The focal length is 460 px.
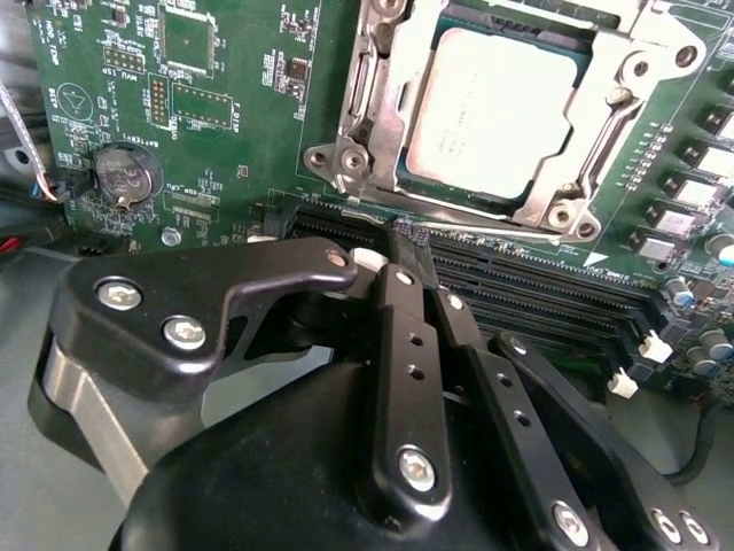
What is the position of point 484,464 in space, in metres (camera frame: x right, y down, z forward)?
(0.021, 0.034, 0.081)

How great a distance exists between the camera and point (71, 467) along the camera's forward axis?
121 mm

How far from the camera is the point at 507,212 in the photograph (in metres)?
0.15

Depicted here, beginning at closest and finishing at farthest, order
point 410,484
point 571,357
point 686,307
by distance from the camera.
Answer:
1. point 410,484
2. point 686,307
3. point 571,357

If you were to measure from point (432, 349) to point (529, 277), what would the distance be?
8.4 cm

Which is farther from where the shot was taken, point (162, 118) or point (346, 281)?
point (162, 118)

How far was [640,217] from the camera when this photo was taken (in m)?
0.15

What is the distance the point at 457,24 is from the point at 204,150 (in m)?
0.09

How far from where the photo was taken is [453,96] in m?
0.13

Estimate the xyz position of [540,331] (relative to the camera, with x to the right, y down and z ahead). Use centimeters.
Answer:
(6.9, 2.4, 18.0)

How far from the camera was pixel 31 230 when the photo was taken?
0.556 feet

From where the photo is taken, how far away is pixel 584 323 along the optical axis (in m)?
0.17

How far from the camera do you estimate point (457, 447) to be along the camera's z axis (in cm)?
8.2

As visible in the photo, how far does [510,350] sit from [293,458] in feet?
0.23

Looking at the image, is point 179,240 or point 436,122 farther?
point 179,240

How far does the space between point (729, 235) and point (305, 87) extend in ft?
0.48

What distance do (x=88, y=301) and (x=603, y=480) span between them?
0.10 meters

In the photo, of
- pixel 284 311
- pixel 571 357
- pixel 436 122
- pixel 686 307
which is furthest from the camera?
pixel 571 357

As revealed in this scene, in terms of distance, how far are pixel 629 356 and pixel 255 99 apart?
0.521 ft

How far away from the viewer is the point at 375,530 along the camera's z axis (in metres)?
0.06

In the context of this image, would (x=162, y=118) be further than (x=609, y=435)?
Yes

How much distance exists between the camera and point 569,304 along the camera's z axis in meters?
0.17

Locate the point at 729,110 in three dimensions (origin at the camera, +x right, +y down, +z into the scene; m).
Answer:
(0.101, -0.045, 0.125)
